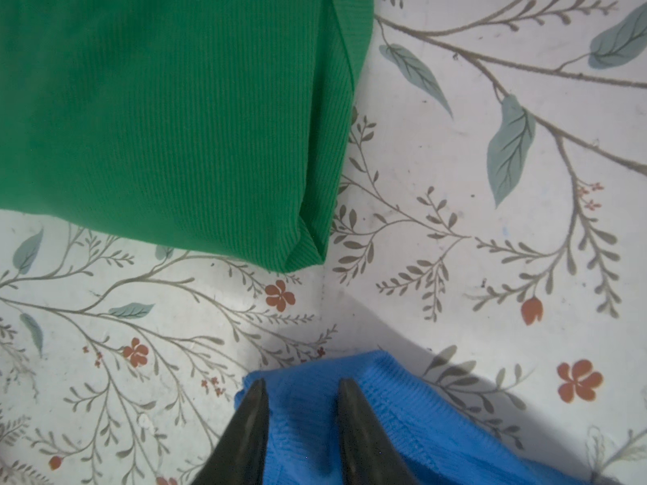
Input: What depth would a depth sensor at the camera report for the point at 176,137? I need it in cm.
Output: 9 centimeters
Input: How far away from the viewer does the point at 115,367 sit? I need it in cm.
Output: 15 centimeters
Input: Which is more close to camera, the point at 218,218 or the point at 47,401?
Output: the point at 218,218
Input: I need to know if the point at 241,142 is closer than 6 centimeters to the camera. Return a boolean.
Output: false
